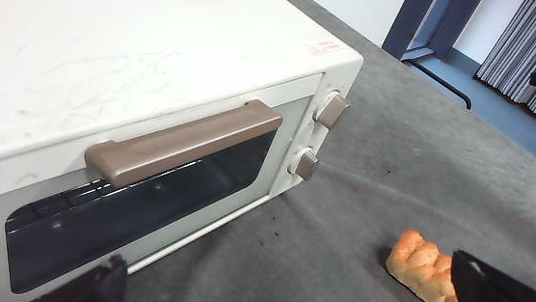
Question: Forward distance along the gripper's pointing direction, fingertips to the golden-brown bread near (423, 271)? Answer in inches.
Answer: 12 inches

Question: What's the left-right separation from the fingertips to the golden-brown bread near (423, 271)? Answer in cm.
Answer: right by 14 centimetres

